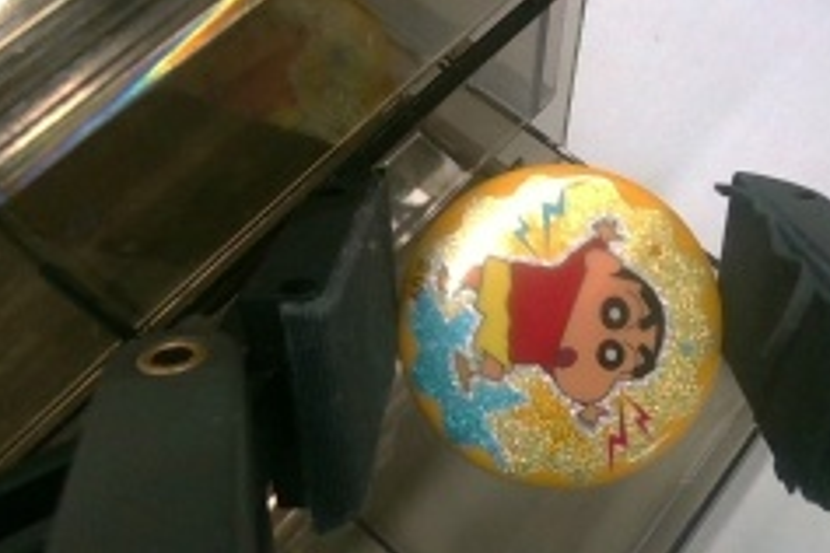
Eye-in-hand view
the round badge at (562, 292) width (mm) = 40
